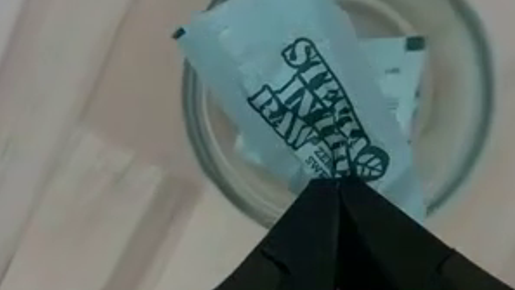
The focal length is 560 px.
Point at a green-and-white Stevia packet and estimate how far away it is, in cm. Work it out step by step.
Pixel: (273, 51)
Opposite edges: (254, 150), (374, 77)
Size in the image = √((374 − 254)² + (150 − 77)²) = 140 px
True size ≈ 2.7 cm
Depth = focal length × true size ÷ size in the image = 560 × 2.7 ÷ 140 = 10.8 cm
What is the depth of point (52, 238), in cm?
18.3
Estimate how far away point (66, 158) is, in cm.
18.1
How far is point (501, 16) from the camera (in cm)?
17.0
